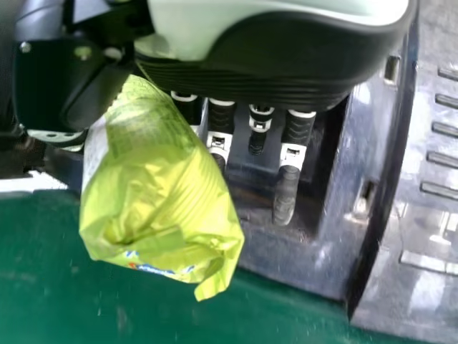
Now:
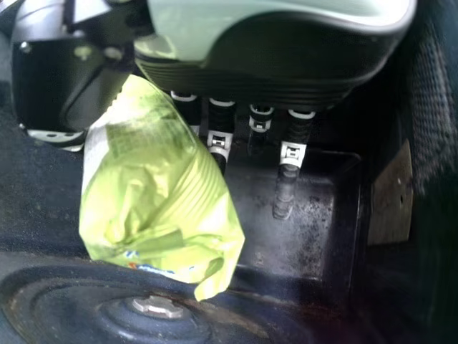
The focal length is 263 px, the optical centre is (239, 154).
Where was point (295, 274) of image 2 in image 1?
[294, 176]
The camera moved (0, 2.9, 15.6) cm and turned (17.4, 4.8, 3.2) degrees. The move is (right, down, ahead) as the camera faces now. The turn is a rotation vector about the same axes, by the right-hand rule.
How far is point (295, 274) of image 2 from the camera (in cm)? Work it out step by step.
Same point in image 1: (294, 176)
Lens distortion: too large to triangulate
Estimated depth ≈ 30.6 cm
